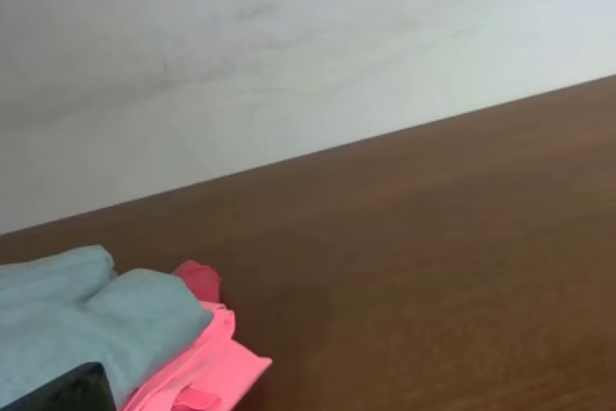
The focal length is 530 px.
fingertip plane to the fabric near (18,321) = 0.126 m
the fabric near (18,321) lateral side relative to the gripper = left
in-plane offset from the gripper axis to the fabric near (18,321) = 0.166 m to the left, 0.087 m down
